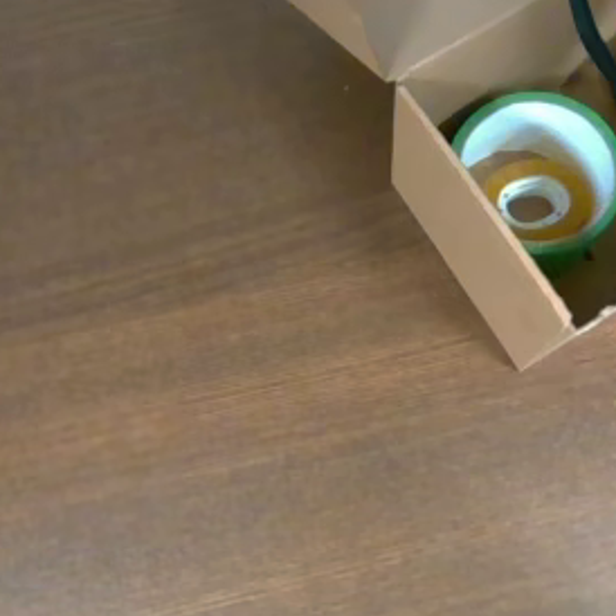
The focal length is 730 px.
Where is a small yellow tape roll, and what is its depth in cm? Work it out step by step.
Pixel: (542, 178)
Edge pixels: (523, 160), (563, 239)
Apparent size = sqrt((563 - 523)^2 + (239 - 160)^2) = 89 px
Physical size: about 5.0 cm
Distance = focal length * physical size / apparent size = 730 * 5.0 / 89 = 41.0 cm
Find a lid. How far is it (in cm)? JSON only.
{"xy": [399, 16], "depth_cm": 33.7}
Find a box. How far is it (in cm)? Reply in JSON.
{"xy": [464, 37], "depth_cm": 33.4}
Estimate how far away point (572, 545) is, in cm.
38.5
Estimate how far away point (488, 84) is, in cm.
39.4
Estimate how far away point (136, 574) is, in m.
0.397
